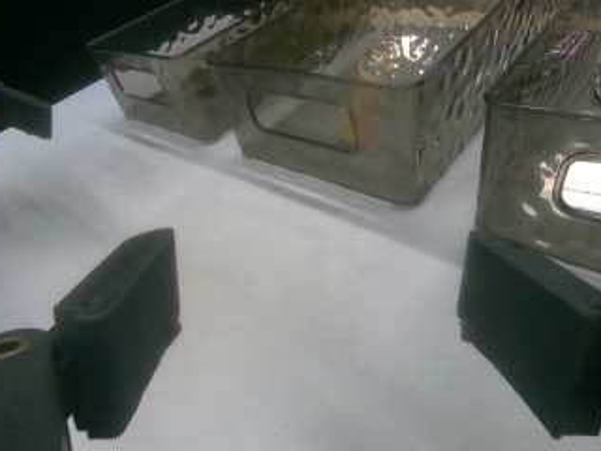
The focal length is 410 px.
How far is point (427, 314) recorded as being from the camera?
0.190 metres

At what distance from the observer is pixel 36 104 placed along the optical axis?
26.6 centimetres

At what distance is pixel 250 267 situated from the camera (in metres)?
0.232

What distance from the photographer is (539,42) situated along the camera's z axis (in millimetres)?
198

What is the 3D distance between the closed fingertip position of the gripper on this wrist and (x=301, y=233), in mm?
132

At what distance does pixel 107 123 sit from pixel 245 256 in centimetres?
27.7

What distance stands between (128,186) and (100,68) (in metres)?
0.144

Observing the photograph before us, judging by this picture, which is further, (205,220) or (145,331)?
(205,220)

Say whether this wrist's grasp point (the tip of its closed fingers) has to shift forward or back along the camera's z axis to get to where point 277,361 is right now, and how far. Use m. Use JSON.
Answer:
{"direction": "forward", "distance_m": 0.074}

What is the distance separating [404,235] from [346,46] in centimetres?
23.1

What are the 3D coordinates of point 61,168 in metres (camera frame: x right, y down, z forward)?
(-0.223, -0.053, 0.368)

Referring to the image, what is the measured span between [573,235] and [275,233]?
0.492ft

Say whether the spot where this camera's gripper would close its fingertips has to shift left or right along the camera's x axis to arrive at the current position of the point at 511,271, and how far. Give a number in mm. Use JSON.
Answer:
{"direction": "right", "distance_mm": 37}

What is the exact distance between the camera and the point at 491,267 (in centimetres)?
8.6

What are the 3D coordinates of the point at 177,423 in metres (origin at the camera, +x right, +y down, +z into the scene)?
(-0.053, 0.086, 0.173)

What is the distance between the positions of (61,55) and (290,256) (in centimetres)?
54.4

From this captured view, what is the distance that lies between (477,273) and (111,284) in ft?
0.243

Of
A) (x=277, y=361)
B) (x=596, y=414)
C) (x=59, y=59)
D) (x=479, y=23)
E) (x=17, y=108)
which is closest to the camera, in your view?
(x=596, y=414)

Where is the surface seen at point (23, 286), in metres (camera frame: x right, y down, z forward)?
(-0.182, 0.040, 0.258)

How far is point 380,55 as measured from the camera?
377 mm

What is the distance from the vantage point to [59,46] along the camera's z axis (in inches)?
22.22

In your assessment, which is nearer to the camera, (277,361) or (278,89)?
(277,361)

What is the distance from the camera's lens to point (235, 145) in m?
0.334

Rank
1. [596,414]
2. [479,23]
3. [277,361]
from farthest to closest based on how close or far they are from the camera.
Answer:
[479,23] > [277,361] > [596,414]

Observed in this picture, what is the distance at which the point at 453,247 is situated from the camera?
21.6 cm

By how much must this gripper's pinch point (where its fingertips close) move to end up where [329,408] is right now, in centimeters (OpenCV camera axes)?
(0.8, 6.8, 5.5)

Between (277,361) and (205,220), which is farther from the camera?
(205,220)
